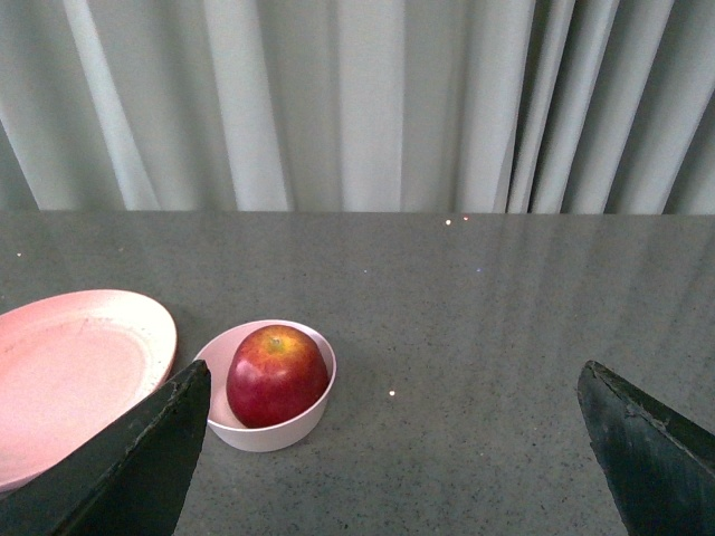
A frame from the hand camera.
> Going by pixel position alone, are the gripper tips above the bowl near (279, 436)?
yes
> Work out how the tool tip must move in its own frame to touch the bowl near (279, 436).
6.8 cm to the left; 20.6 cm down; 15.4 cm forward
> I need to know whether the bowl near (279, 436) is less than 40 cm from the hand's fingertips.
yes
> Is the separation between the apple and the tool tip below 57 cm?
yes
